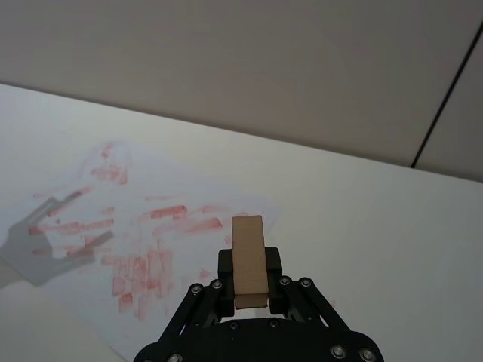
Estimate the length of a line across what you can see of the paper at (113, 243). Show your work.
Real span ≈ 20.8 cm
Edge pixels: (56, 299), (189, 170)
Apparent span = √((189 - 56)² + (299 - 170)²) = 185 px
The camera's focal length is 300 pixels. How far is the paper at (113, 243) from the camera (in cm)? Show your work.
Distance = focal length × real span / apparent span = 300 × 20.8 / 185 = 33.7 cm
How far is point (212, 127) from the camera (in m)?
0.50
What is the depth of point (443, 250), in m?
0.32
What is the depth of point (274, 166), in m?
0.41
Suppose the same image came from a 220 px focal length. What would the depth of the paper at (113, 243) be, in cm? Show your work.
Distance = focal length × real span / apparent span = 220 × 20.8 / 185 = 24.7 cm
